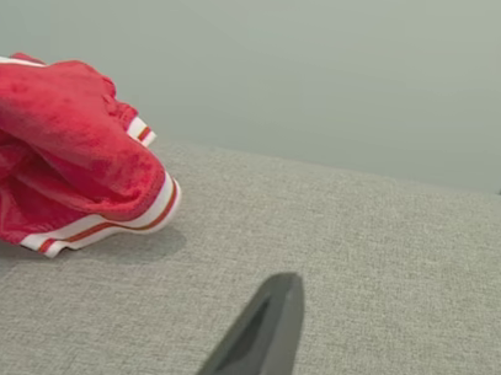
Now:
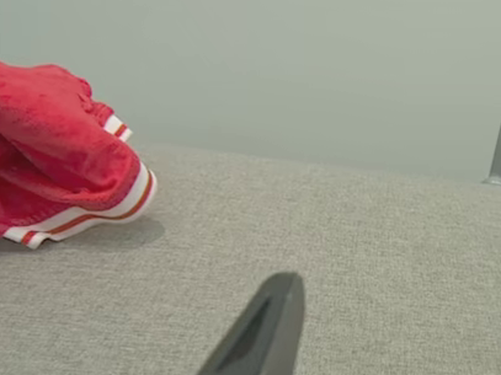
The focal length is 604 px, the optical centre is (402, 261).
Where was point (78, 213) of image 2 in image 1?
[98, 220]
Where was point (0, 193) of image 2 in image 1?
[18, 198]
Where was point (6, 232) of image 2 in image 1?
[24, 240]
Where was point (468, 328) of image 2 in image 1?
[500, 365]
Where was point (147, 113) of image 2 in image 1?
[166, 102]
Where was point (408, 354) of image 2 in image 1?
out of view
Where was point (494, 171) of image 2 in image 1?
out of view
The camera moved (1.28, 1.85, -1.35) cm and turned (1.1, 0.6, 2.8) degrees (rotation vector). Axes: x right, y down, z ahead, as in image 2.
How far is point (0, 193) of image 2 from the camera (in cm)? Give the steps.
Same point in image 1: (18, 198)
Lens distortion: too large to triangulate
Depth by eye ~ 29.4 cm
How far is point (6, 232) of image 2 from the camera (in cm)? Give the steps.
Same point in image 1: (24, 240)
Lens distortion: too large to triangulate
Depth by eye ~ 29.0 cm
